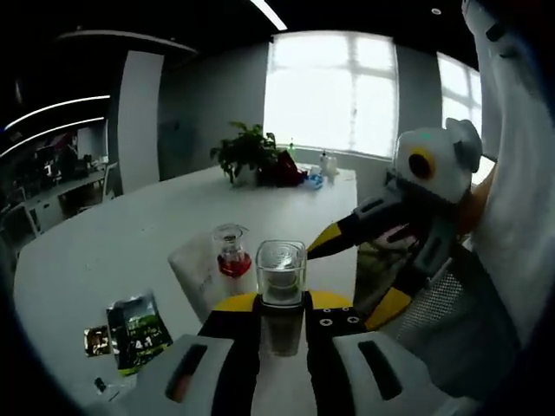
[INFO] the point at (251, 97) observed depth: 2.25 meters.
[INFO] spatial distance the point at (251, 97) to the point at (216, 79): 0.78 meters.
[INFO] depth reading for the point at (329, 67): 1.82 meters.
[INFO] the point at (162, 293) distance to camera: 0.27 meters.
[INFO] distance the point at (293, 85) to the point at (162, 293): 2.59 meters.
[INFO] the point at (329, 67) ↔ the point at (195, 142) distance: 2.39 meters.
